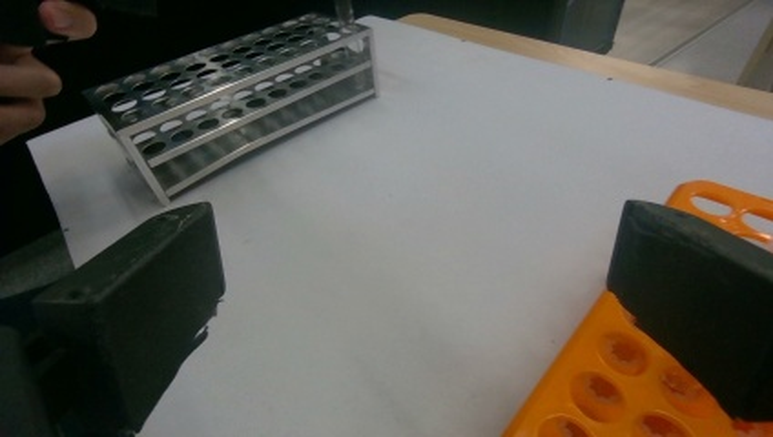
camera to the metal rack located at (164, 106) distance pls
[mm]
306
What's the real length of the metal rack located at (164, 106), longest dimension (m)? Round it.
0.24
